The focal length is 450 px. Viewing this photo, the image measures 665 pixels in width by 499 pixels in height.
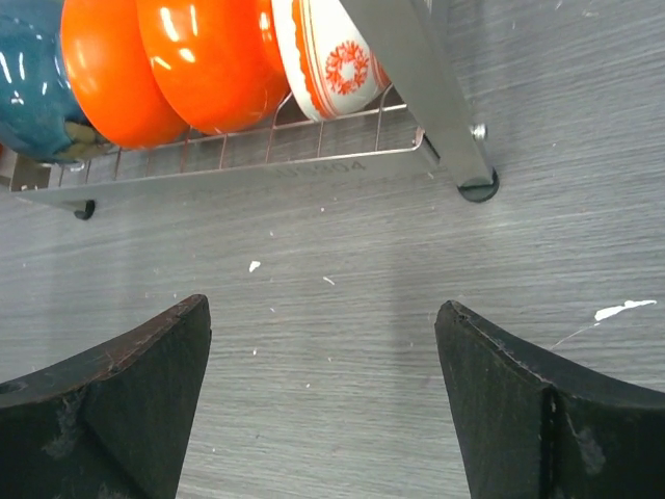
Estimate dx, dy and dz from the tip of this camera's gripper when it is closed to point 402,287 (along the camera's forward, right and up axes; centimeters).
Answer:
(12.6, 4.6, -0.3)

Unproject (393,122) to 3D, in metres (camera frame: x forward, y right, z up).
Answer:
(0.299, 0.040, 0.084)

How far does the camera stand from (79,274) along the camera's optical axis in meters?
0.430

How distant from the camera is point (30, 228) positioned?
0.488 m

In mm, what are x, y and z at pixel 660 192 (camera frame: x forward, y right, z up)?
(221, 163, 28)

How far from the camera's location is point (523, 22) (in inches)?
10.62

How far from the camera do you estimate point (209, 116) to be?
0.254 meters

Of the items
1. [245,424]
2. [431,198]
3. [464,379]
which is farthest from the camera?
[245,424]

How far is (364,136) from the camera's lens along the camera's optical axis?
0.308 meters

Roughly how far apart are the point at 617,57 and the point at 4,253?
59.7 cm

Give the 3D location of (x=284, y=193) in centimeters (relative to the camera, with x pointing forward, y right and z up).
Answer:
(33.1, -3.5, 4.1)

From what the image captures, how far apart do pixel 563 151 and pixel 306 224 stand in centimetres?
16.6

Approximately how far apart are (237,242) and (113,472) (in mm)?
267

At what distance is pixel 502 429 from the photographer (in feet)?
0.306

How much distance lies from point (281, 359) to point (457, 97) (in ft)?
0.669

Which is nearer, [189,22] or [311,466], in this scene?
[189,22]

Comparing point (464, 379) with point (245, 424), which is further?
point (245, 424)

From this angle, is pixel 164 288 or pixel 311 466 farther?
pixel 164 288

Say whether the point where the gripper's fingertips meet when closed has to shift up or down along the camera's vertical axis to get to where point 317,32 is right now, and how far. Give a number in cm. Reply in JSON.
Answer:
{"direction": "up", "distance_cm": 11.3}

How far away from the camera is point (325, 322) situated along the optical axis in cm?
29.6

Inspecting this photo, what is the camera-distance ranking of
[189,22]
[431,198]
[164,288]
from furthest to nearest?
1. [164,288]
2. [431,198]
3. [189,22]

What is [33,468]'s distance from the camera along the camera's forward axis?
0.061 m

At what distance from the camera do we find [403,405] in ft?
0.860

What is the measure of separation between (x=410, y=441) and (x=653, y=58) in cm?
24.4

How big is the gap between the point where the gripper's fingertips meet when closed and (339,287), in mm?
148

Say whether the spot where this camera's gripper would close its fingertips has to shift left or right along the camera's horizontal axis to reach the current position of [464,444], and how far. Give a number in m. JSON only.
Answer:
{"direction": "right", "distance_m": 0.039}

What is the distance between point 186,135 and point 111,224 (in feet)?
0.405
